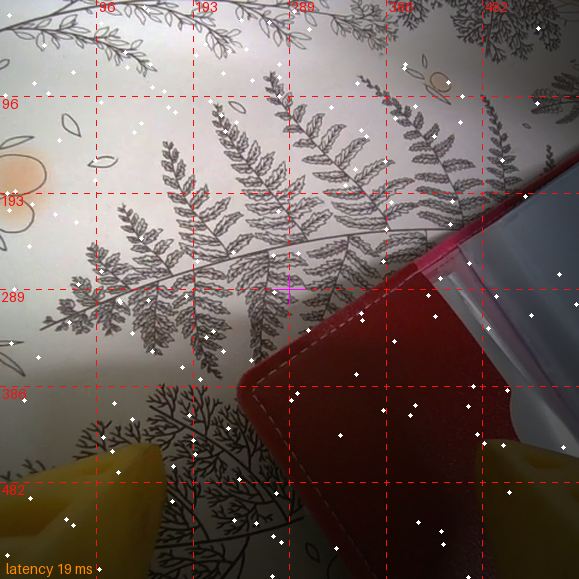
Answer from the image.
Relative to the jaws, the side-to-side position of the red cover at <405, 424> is 2.0 centimetres right.
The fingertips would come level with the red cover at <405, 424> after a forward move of 1.5 centimetres.
